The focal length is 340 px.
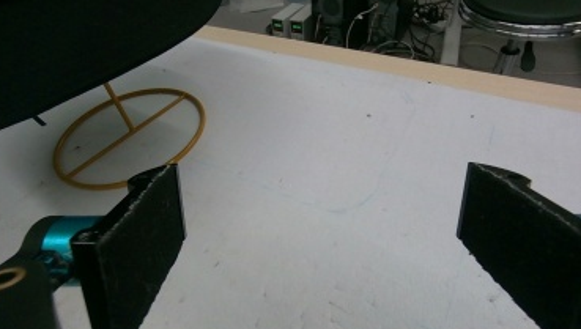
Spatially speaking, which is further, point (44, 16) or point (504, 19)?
point (504, 19)

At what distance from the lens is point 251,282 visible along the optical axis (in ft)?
0.747

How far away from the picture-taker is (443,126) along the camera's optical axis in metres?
0.312

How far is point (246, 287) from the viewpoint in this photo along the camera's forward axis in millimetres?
226

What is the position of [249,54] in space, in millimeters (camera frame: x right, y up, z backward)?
(-55, 146, -453)

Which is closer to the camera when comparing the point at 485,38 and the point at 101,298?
the point at 101,298

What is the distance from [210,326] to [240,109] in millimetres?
223

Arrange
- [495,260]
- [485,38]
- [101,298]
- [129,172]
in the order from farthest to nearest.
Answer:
[485,38]
[129,172]
[495,260]
[101,298]

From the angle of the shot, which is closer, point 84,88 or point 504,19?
point 84,88

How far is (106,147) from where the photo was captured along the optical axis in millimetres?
347

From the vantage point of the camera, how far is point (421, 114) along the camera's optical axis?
1.078 feet

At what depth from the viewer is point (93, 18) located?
0.646 feet

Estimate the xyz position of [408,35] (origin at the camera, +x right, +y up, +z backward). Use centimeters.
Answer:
(62.3, 68.3, -181.0)

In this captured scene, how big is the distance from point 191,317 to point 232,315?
26 millimetres

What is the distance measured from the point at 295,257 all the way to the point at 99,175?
0.207 m

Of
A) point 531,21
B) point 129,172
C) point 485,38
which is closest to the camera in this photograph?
point 129,172

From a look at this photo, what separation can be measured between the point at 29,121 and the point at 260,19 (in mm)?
1970

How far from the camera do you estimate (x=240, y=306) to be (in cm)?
21.7

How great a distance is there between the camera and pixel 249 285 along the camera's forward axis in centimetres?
22.6

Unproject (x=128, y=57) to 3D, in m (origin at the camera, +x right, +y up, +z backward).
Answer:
(-0.093, 0.062, -0.194)

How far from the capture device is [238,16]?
7.309 feet

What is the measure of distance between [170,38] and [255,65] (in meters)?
0.226

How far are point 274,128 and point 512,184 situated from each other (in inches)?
10.68
